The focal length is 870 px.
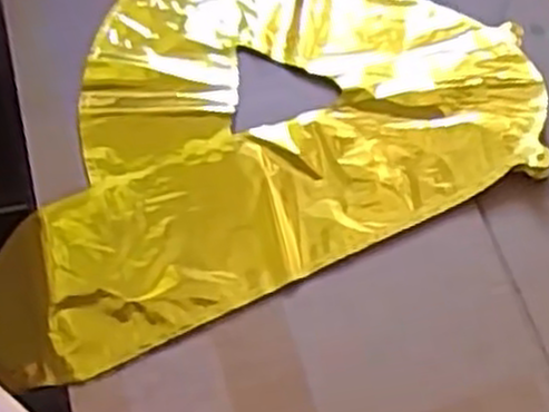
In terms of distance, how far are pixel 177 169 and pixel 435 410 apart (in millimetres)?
213

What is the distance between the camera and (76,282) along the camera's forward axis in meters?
0.500

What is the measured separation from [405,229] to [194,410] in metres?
0.162

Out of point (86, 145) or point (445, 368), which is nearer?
point (445, 368)

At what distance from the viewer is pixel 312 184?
0.538 meters

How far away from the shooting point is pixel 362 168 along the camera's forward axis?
1.778 ft

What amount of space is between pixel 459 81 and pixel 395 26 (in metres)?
0.061

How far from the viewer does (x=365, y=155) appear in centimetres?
54.6

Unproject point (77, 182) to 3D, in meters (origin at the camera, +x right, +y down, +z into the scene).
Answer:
(-0.116, -0.013, 0.538)

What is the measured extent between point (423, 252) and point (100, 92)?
0.233 m

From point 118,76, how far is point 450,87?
21.5cm

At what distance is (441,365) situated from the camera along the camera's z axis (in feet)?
1.524

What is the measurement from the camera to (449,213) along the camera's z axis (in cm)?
51.8

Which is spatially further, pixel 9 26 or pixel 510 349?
pixel 9 26

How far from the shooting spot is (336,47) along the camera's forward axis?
58.7 centimetres

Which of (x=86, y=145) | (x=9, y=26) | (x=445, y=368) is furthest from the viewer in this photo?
(x=9, y=26)

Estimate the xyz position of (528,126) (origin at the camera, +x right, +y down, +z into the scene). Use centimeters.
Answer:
(15.7, -4.9, 53.6)

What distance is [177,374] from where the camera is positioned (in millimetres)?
466

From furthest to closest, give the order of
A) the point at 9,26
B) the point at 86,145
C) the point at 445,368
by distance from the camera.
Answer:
1. the point at 9,26
2. the point at 86,145
3. the point at 445,368

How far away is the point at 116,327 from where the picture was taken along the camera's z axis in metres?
0.487

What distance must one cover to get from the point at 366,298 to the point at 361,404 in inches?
2.48

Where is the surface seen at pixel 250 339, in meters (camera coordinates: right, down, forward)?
(-0.013, 0.073, 0.476)
